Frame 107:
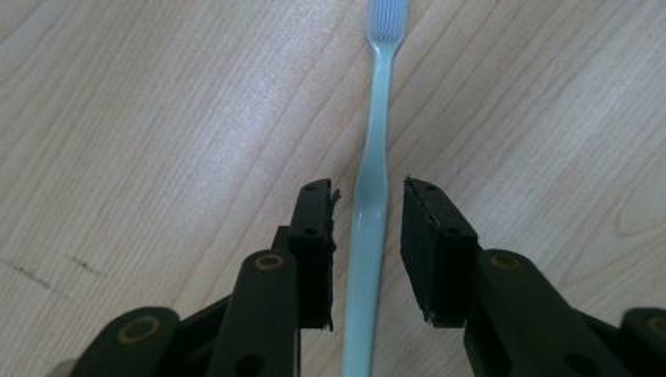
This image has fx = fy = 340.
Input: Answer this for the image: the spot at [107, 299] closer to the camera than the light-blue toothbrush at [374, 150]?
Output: no
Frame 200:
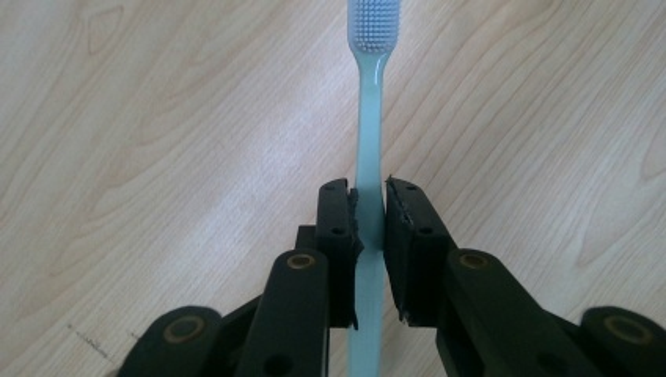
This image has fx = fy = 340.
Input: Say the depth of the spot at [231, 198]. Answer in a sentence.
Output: The spot at [231, 198] is at a depth of 18.8 cm.
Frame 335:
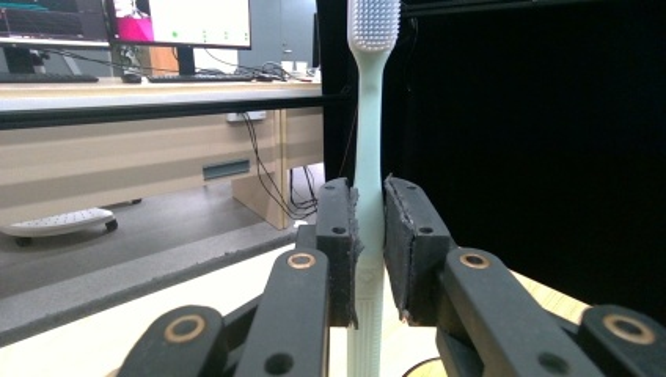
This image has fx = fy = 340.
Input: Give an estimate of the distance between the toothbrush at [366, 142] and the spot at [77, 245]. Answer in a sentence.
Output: The estimated distance from the spot at [77, 245] to the toothbrush at [366, 142] is 208.5 cm.
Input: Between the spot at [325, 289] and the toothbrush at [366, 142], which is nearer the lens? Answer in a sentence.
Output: Weighing the toothbrush at [366, 142] against the spot at [325, 289] for camera distance, the nearer is the spot at [325, 289].
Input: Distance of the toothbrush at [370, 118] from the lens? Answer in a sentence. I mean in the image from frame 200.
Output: Measured from the camera, the toothbrush at [370, 118] is 10.3 cm away.
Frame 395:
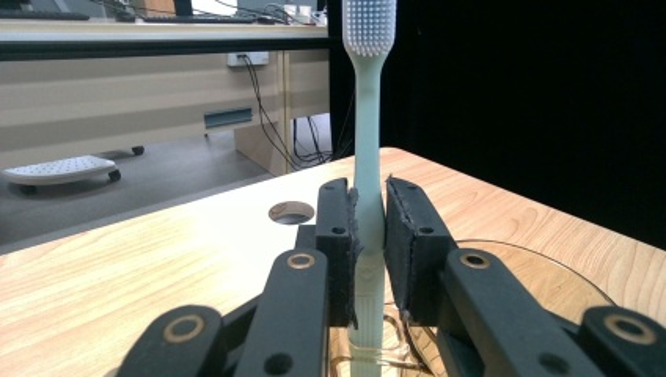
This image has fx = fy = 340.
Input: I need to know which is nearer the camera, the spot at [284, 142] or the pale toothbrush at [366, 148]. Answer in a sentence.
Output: The nearer to the camera, of the spot at [284, 142] and the pale toothbrush at [366, 148], is the pale toothbrush at [366, 148].
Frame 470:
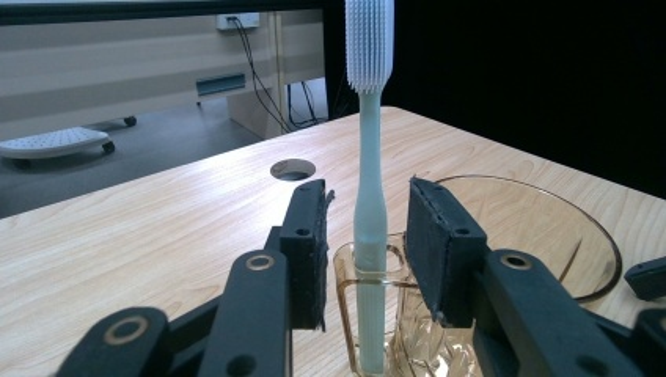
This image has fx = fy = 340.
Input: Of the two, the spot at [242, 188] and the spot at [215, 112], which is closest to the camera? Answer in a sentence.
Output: Measured from the camera, the closer of the spot at [242, 188] and the spot at [215, 112] is the spot at [242, 188].
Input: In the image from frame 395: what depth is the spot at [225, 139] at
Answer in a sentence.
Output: The z-distance from the camera to the spot at [225, 139] is 249.2 cm.
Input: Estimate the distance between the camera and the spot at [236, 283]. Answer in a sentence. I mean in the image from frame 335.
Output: The camera is separated from the spot at [236, 283] by 40.6 cm.
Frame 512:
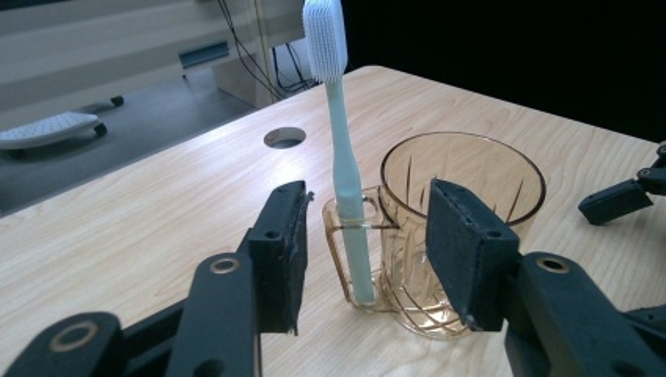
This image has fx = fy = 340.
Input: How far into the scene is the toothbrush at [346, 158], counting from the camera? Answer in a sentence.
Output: In this image, the depth of the toothbrush at [346, 158] is roughly 14.6 cm.
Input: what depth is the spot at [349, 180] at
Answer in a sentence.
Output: The spot at [349, 180] sits 15.1 cm from the camera.
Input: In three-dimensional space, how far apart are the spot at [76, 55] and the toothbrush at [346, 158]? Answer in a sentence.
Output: The actual distance between the spot at [76, 55] and the toothbrush at [346, 158] is close to 145.7 cm.
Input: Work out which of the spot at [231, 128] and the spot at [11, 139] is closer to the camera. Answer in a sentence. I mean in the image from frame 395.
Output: Of the spot at [231, 128] and the spot at [11, 139], the lower depth value goes to the spot at [11, 139].
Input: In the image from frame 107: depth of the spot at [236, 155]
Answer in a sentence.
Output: The distance from the camera to the spot at [236, 155] is 12.9 cm.
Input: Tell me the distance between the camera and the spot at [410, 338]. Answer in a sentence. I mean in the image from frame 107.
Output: In camera coordinates, the spot at [410, 338] has a depth of 15.1 cm.
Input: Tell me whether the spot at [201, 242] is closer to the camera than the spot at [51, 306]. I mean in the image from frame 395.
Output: no
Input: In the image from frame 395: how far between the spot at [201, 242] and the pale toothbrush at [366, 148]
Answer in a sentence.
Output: Taking depth into account, the spot at [201, 242] and the pale toothbrush at [366, 148] are 26.3 cm apart.
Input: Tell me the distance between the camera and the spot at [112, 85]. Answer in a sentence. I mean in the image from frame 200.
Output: From where the picture was taken, the spot at [112, 85] is about 18.7 cm away.
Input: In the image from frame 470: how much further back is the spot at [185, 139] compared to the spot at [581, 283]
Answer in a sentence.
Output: From the viewpoint, the spot at [185, 139] is farther than the spot at [581, 283] by approximately 187.0 cm.
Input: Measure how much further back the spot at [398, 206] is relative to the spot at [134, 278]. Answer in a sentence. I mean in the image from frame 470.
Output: The depth of the spot at [398, 206] exceeds that of the spot at [134, 278] by 8.4 cm.
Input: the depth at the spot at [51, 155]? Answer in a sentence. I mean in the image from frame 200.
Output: Seen from the camera, the spot at [51, 155] lies at a depth of 19.2 cm.
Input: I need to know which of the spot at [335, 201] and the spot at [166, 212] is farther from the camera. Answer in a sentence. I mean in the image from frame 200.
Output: Out of the spot at [335, 201] and the spot at [166, 212], the one further from the camera is the spot at [166, 212].
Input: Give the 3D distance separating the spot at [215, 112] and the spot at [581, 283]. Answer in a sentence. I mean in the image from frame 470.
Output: The spot at [215, 112] and the spot at [581, 283] are 249.5 cm apart.
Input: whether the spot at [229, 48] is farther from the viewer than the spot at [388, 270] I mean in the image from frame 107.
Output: no
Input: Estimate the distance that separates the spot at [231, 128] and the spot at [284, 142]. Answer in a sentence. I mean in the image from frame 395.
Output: Going straight from the spot at [231, 128] to the spot at [284, 142] covers 31.7 cm.
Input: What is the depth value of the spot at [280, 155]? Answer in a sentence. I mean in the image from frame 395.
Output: From the lens, the spot at [280, 155] is about 187.4 cm away.
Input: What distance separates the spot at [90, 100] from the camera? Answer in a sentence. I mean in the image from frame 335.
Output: In camera coordinates, the spot at [90, 100] has a depth of 99.1 cm.
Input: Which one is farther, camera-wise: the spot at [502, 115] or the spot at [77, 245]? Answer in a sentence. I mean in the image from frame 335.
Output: Of the spot at [502, 115] and the spot at [77, 245], the more distant from the viewpoint is the spot at [77, 245].
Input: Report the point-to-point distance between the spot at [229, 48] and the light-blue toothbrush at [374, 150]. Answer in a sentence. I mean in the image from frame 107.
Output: Measured in 3D, the distance from the spot at [229, 48] to the light-blue toothbrush at [374, 150] is 6.1 cm.
